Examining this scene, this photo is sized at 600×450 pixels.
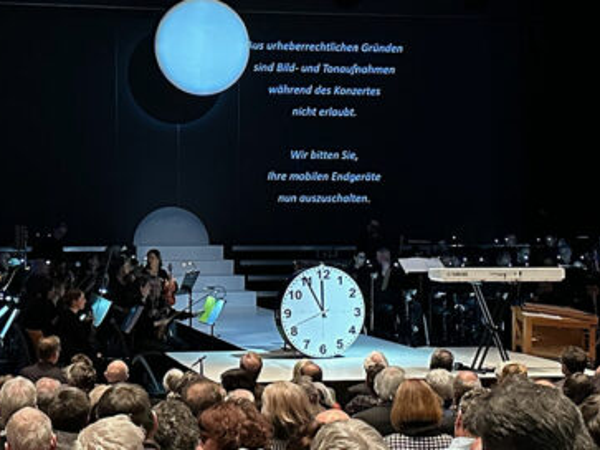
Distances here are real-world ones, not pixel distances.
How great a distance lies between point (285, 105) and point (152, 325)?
814 cm

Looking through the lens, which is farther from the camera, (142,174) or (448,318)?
(142,174)

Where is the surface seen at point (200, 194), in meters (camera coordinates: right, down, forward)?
(-1.42, -0.44, 18.90)

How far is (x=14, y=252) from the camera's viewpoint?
1570 cm

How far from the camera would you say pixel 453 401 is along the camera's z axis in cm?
680

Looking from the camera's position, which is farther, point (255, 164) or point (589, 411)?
point (255, 164)

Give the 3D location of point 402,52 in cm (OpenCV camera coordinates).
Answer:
(147, -248, 1898)

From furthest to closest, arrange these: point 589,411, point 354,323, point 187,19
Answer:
point 187,19
point 354,323
point 589,411

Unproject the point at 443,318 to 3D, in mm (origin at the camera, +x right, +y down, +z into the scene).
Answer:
(1441, 936, 13253)

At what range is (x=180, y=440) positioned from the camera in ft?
15.7

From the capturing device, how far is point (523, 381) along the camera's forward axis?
2.87m

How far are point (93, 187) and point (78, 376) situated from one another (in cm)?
1175

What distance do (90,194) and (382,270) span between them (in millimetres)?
5920

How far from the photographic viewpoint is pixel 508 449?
8.66 ft

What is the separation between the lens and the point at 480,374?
10433 millimetres

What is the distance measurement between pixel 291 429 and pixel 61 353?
17.3ft

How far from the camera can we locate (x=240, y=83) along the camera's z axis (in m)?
18.7

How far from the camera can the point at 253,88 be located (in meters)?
18.7

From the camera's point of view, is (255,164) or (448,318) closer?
(448,318)

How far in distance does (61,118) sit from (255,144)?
274cm

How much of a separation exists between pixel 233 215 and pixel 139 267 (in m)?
6.05

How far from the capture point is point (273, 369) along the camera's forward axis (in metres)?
10.8

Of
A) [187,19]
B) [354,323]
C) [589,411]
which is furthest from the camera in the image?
[187,19]
